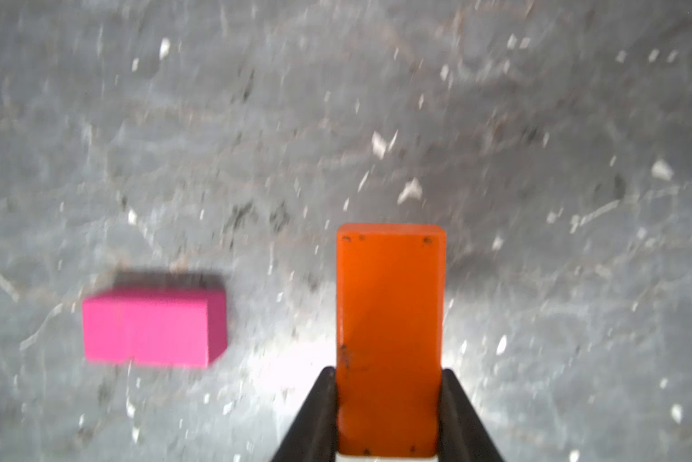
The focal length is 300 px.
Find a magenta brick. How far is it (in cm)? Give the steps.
Position in the image: (164, 328)
Opposite edges: (83, 326), (226, 328)
Size in the image = √((226 − 83)² + (328 − 326)²) = 143 px
Actual size ≈ 6.3 cm
Depth = focal length × actual size ÷ size in the image = 300 × 6.3 ÷ 143 = 13.2 cm
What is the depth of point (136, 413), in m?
0.156
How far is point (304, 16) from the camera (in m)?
0.139
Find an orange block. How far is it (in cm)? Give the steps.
Position in the image: (389, 256)
Opposite edges: (337, 339), (441, 342)
Size in the image = √((441 − 337)² + (342 − 339)²) = 104 px
Actual size ≈ 2.8 cm
Depth = focal length × actual size ÷ size in the image = 300 × 2.8 ÷ 104 = 8.1 cm
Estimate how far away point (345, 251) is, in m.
0.080
